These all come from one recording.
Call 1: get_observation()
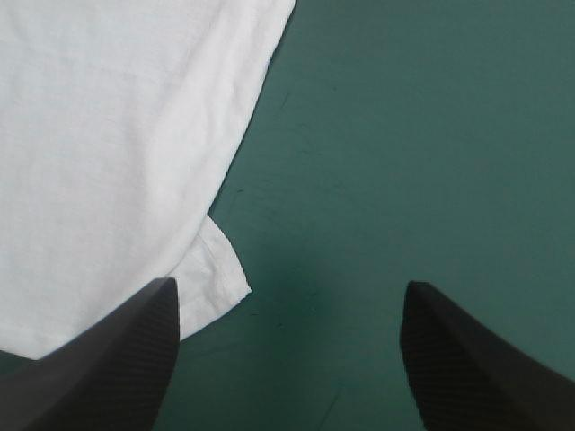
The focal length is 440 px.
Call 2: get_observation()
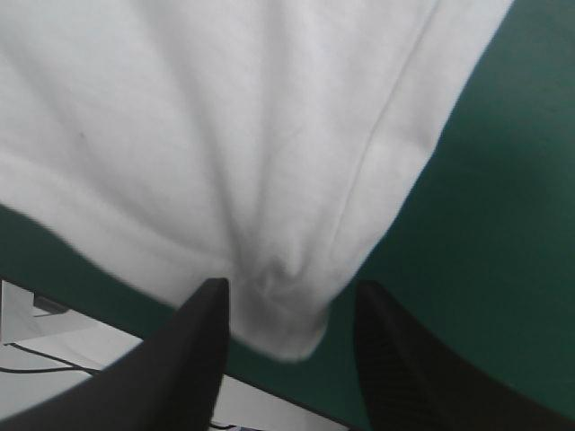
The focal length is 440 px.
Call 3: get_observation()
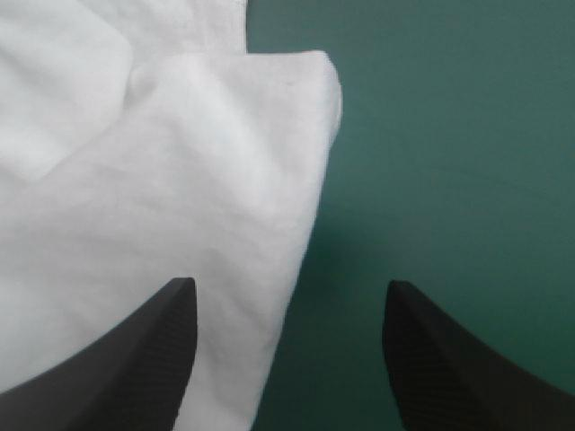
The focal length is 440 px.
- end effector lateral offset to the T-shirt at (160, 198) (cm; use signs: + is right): -4.5
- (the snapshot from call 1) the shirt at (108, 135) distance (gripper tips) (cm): 25.3
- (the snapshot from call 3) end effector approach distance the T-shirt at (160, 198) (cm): 4.0
